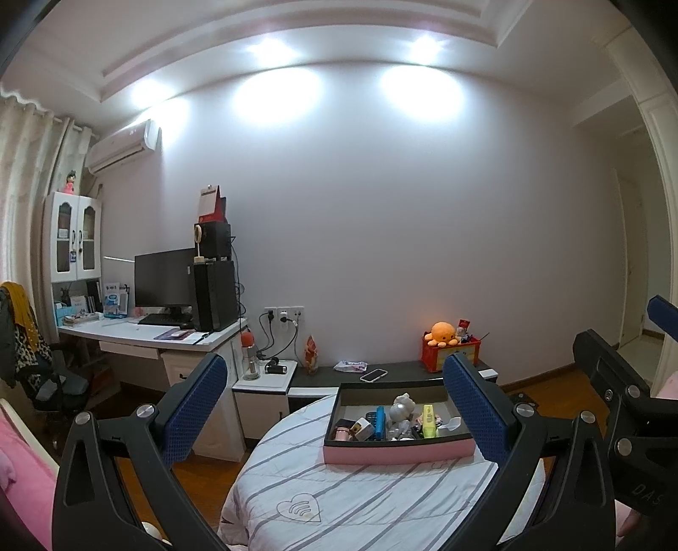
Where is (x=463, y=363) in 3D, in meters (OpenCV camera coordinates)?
(0.052, 0.034, 0.090)

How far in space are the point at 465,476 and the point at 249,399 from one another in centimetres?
114.9

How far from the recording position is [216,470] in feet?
3.320

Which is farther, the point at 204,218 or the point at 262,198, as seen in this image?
the point at 262,198

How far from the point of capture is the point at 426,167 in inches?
57.15

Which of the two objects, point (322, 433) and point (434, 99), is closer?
point (322, 433)

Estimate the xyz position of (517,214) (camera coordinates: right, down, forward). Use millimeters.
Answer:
(1297, -449, 1446)

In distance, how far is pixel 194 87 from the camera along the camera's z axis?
4.751ft

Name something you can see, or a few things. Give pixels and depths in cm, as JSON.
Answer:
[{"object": "glossy silver figurine", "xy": [401, 409], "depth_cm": 48.4}, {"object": "yellow highlighter", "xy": [428, 420], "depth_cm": 42.8}, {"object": "dark low shelf", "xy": [403, 370], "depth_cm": 141.1}, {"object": "round bed", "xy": [360, 499], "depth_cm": 29.0}]

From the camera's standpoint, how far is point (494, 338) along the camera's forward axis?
1512 millimetres

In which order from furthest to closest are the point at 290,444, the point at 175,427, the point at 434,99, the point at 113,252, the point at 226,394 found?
the point at 113,252, the point at 434,99, the point at 226,394, the point at 290,444, the point at 175,427

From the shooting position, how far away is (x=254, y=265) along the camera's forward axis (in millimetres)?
1536

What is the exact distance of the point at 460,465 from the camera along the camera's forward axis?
0.326m

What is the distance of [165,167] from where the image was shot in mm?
1514

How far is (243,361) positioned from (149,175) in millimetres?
1555

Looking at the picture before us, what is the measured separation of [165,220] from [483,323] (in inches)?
90.08

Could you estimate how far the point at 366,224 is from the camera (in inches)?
58.79

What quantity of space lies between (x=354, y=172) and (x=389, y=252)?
52.7 cm
